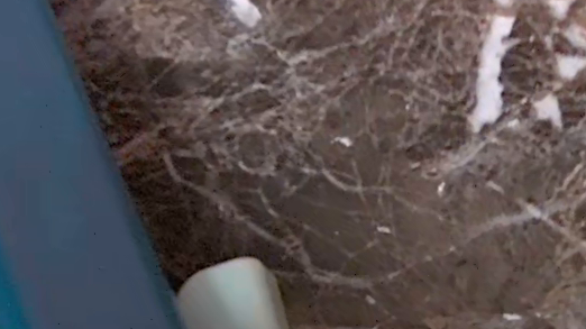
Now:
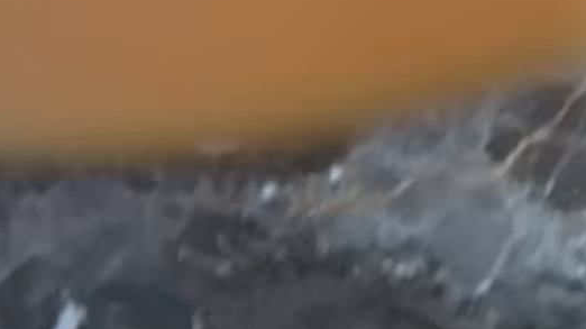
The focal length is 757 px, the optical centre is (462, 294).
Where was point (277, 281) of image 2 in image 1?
out of view
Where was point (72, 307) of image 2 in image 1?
out of view
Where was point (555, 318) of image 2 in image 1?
out of view
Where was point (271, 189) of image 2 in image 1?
out of view
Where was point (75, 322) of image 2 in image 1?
out of view
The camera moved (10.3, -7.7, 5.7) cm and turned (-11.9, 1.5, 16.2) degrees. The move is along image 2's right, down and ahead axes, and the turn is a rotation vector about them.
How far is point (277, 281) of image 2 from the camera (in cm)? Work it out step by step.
Match in image 1: out of view, so can't triangulate
Depth ≈ 9.7 cm
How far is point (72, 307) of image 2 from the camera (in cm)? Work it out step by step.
Match in image 1: out of view, so can't triangulate
Depth ≈ 9.6 cm
